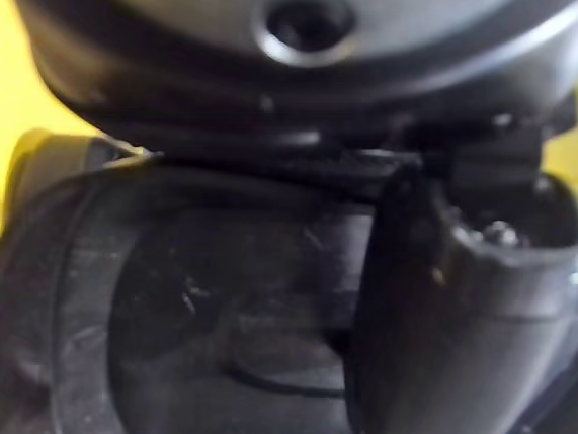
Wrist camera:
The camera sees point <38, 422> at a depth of 77 mm.
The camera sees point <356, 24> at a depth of 44 mm.
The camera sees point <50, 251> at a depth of 78 mm.
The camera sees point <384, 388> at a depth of 64 mm.
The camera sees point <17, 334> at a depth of 77 mm.
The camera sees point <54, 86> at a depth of 56 mm.
